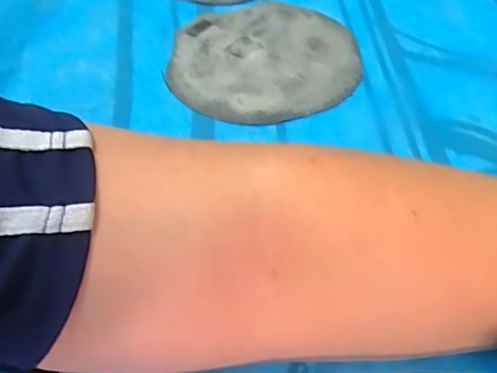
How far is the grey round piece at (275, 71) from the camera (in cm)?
41.4
